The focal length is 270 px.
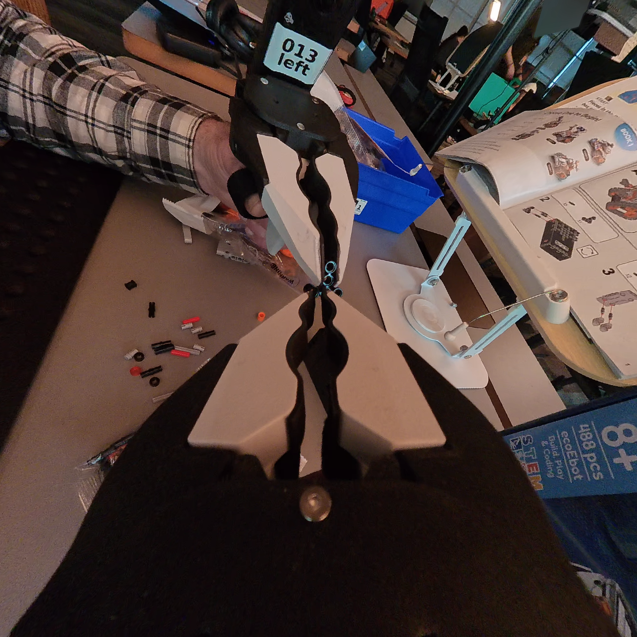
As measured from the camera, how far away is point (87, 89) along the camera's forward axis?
251mm

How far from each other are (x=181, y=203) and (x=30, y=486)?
0.927ft

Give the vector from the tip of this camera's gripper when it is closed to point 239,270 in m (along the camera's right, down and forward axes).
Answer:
(-0.099, -0.044, 0.179)

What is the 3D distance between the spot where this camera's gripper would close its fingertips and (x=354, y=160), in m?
0.119

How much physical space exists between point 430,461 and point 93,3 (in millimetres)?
3851

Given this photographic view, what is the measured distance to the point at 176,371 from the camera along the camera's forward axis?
242 millimetres

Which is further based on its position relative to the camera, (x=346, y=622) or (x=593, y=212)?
(x=593, y=212)

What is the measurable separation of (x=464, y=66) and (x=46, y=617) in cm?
346.0

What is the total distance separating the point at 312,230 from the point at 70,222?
10.39 inches

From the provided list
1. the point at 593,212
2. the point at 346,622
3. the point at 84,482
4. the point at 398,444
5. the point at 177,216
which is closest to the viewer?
the point at 346,622

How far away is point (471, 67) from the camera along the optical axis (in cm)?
230.6

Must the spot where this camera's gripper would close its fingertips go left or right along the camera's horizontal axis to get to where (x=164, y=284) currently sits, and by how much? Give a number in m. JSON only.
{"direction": "left", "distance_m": 0.163}

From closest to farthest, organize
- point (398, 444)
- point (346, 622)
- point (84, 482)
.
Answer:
point (346, 622) → point (398, 444) → point (84, 482)

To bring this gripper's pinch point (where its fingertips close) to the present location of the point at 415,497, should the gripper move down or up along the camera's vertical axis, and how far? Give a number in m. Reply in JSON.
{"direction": "down", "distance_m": 0.049}

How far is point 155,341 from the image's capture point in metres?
0.249

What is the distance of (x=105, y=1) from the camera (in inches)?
90.33

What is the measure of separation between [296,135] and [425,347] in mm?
312

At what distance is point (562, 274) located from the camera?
0.233 m

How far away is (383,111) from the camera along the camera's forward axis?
2.919 feet

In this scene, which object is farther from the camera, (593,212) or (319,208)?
(593,212)

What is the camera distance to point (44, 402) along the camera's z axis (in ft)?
0.639

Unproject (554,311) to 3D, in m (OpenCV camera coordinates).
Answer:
(0.196, -0.006, 0.222)

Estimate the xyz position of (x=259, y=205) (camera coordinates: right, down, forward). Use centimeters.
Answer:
(-4.0, -7.6, 18.0)

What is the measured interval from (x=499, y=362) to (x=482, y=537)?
1.579 feet

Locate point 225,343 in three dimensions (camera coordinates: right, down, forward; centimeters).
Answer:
(-9.6, 2.6, 27.4)

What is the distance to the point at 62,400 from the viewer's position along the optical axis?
20.0 centimetres
